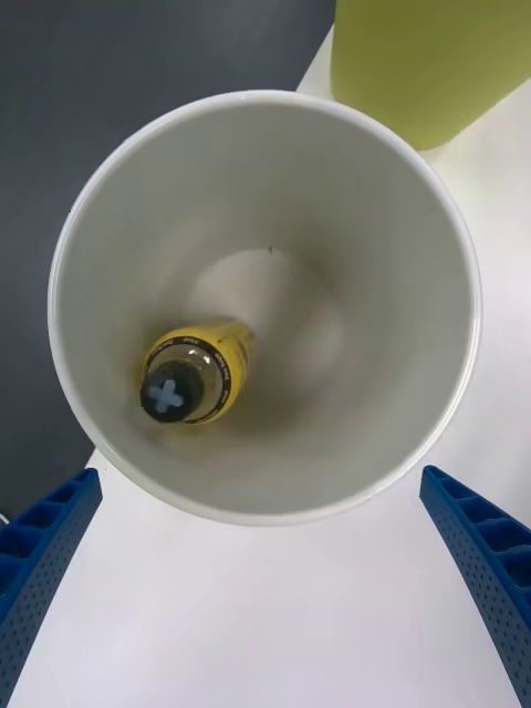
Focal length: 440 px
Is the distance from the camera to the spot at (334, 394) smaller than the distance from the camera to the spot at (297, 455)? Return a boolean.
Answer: false
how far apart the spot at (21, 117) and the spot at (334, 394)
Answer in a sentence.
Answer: I'd say 115.5 centimeters.
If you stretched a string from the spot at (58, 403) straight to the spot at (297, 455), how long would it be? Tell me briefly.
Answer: Roughly 99.4 centimeters in a straight line.
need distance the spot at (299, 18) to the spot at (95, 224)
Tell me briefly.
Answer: Just about 108.5 centimeters.
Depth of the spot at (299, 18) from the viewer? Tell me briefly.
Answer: Roughly 100.6 centimeters.
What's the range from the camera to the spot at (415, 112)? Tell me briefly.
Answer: Roughly 35.4 centimeters.
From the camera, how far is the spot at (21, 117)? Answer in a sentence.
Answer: The camera is 107.8 centimeters from the spot at (21, 117).
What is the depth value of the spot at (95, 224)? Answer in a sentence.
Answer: It's roughly 21.5 centimeters from the lens.
